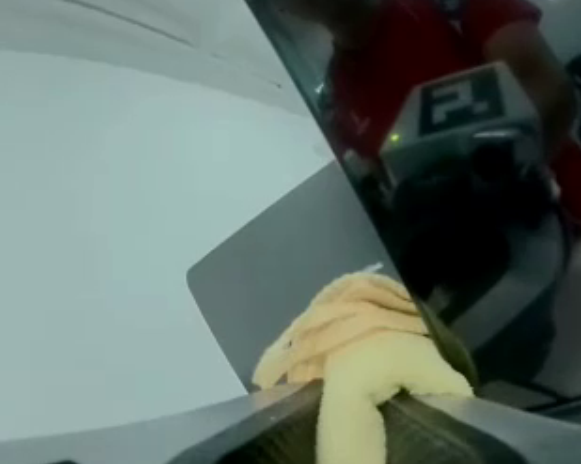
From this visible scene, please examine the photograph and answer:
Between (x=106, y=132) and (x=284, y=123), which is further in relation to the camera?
(x=284, y=123)

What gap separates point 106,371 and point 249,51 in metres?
3.346

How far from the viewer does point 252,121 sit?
2406mm

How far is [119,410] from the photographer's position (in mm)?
762

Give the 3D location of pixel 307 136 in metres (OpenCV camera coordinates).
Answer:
(0.171, -1.083, 3.127)

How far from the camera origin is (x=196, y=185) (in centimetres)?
155.0

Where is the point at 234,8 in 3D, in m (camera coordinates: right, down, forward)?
(-0.630, -2.175, 2.418)

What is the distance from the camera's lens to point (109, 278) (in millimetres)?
980

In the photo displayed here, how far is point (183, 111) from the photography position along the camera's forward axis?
5.913ft

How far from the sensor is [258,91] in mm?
3228

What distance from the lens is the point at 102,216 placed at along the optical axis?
3.548 ft

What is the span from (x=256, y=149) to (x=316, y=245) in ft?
6.775

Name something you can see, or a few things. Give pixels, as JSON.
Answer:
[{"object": "cloth", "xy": [352, 331]}]

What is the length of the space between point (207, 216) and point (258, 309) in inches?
49.36

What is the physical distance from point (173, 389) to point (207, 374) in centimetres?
14.5

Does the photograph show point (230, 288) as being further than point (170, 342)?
No

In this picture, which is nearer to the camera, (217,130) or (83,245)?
(83,245)

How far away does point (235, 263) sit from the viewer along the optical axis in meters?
0.314
